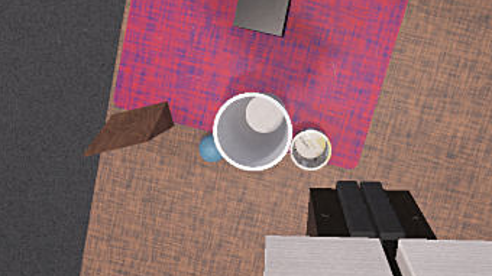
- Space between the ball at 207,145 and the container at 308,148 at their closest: 7.3 centimeters
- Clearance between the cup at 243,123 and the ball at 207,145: 2.7 centimeters
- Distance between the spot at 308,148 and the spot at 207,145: 11.5 centimeters
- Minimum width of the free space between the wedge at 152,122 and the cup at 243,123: 7.4 centimeters
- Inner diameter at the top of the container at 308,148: 3.9 centimeters
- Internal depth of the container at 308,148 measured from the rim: 3.4 centimeters
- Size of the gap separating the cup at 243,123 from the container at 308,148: 1.2 centimeters
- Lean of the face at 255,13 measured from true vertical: 90 deg
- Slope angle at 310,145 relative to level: 0 deg
